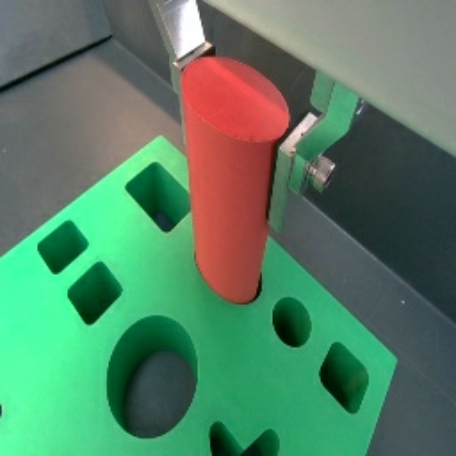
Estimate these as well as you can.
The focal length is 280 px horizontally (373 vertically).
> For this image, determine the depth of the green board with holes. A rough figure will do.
20 cm.
